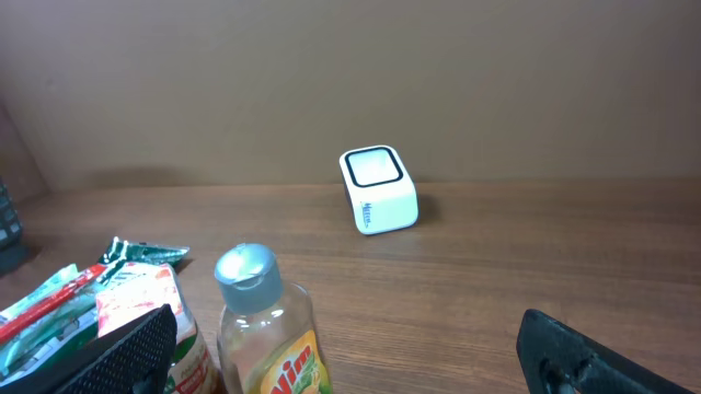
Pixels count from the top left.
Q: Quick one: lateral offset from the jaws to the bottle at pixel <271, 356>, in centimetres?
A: 4.0 centimetres left
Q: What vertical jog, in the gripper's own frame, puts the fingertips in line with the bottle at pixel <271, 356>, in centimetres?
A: 8.3 centimetres down
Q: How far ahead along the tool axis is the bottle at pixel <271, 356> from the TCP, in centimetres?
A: approx. 6.2 centimetres
